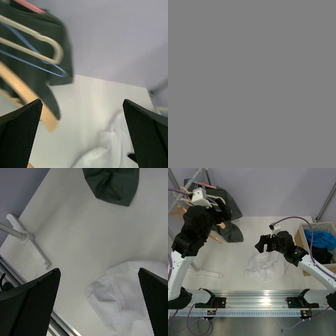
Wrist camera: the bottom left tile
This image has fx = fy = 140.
The left/right gap between the gripper fingers and the dark t-shirt seen at (113, 183) measures 4.8 centimeters to the right.
The arm's lateral step to align the jaws with the white t-shirt seen at (134, 287) is 9.1 centimeters to the right.
